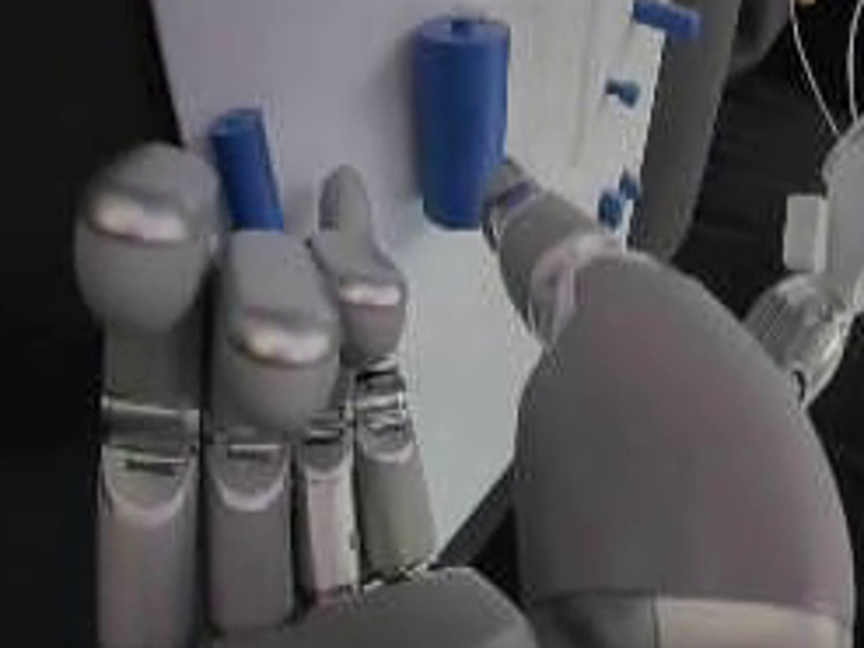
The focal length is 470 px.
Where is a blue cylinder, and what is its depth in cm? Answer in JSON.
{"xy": [459, 68], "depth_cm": 14.2}
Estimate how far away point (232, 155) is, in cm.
10.5
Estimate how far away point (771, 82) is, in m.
2.115
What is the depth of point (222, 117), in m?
0.110
